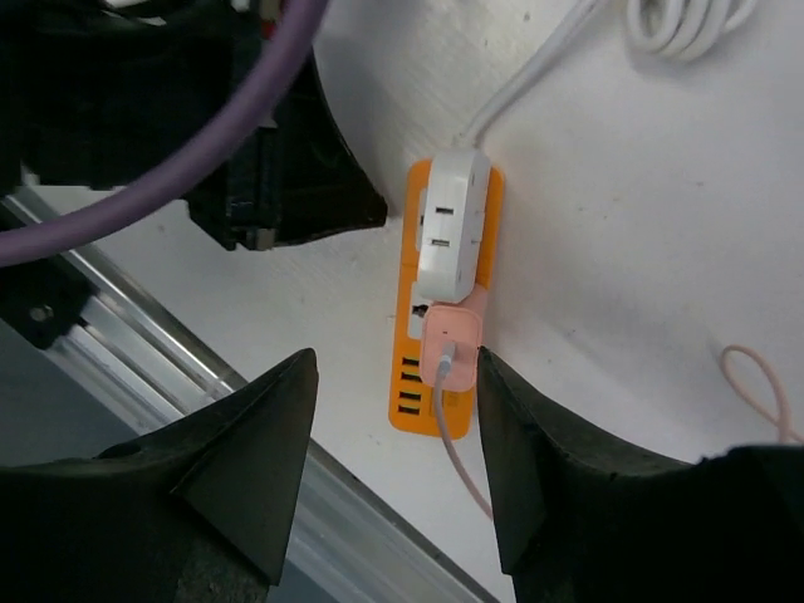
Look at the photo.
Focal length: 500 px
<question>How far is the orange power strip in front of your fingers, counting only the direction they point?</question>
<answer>2.1 inches</answer>
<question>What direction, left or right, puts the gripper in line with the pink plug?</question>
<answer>Right</answer>
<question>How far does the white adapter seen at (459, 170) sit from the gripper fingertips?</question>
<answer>3.3 inches</answer>
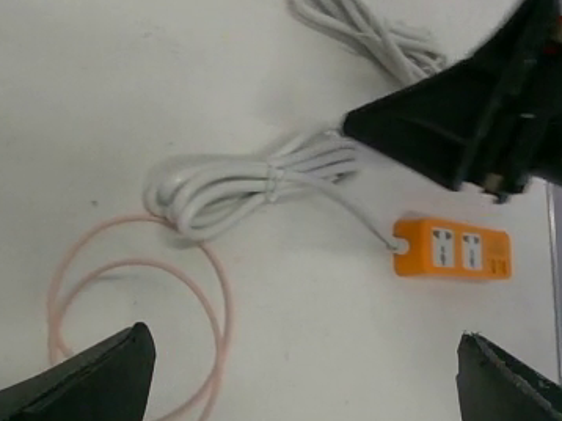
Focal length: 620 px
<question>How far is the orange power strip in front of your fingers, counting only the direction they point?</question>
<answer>11.0 inches</answer>
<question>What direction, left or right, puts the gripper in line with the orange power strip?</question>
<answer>Right</answer>
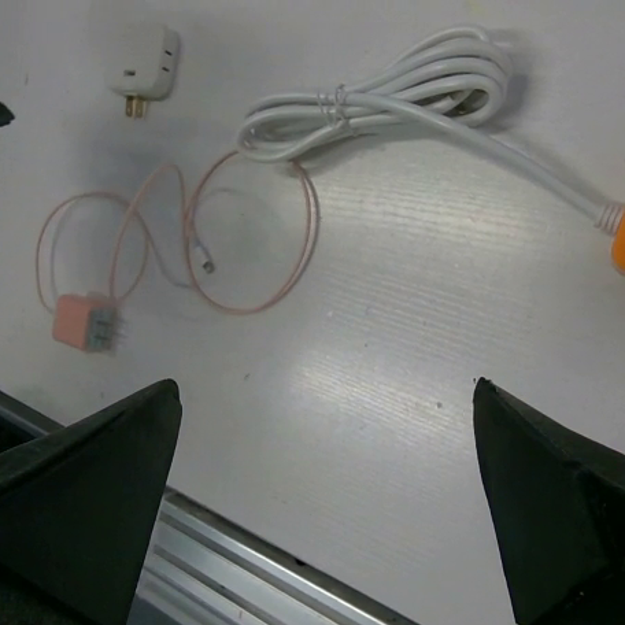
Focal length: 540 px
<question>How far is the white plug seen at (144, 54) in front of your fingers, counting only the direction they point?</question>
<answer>14.1 inches</answer>
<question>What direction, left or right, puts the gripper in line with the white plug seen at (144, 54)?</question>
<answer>Left</answer>
